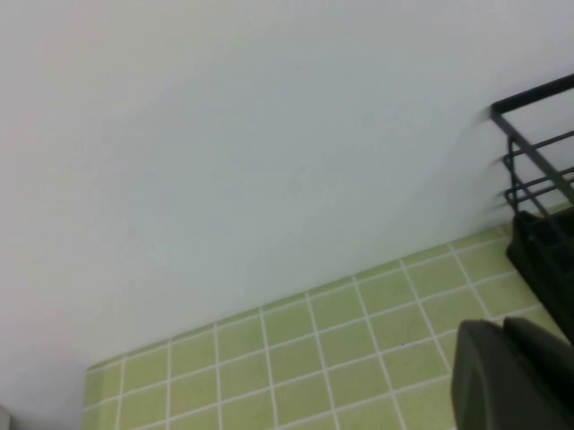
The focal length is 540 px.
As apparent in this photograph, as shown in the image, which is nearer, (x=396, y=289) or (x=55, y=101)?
(x=55, y=101)

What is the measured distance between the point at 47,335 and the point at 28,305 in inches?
1.77

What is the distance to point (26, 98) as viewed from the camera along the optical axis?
13.53 inches

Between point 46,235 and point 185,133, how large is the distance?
14.1 centimetres

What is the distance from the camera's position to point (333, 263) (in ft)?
1.665

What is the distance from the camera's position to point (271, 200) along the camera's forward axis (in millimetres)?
436

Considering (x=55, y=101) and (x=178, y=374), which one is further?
(x=178, y=374)

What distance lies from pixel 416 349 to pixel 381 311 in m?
0.050

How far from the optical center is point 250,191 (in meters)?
0.426

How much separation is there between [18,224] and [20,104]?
4.14 inches

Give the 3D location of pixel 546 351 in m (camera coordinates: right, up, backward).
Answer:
(0.045, -0.022, -0.094)

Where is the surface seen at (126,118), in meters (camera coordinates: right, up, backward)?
(-0.106, 0.070, -0.365)

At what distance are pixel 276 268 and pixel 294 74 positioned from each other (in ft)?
0.639

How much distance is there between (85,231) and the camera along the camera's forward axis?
0.426 m

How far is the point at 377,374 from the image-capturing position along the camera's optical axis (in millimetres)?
450

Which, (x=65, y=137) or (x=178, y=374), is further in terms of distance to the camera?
(x=178, y=374)

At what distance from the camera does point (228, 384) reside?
0.484 meters

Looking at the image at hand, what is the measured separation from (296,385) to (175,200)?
0.188 metres

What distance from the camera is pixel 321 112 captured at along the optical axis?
38.7cm

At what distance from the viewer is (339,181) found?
0.435 meters

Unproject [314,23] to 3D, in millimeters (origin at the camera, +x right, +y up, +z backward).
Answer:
(19, 124, -340)
